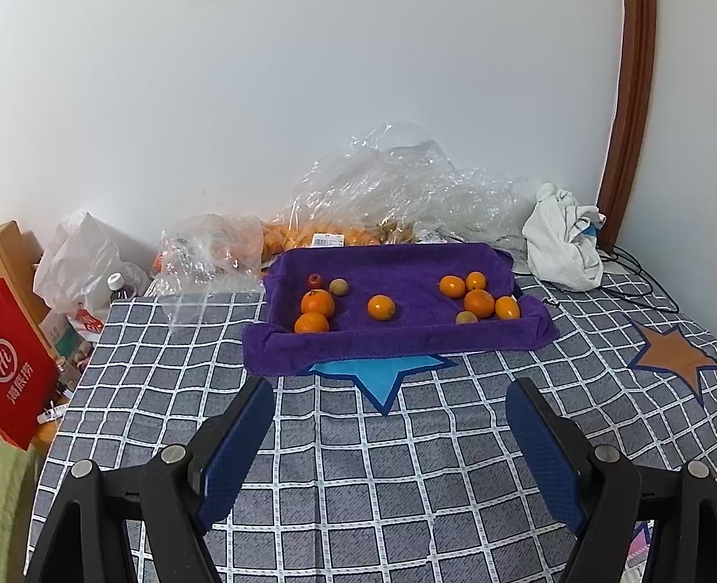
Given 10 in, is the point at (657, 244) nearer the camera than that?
nope
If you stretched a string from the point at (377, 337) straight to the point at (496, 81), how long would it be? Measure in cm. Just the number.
52.1
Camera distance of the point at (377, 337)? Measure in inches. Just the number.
15.3
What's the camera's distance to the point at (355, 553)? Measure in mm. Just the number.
219
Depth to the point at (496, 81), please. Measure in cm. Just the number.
53.7
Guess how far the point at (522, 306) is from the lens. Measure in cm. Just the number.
43.2
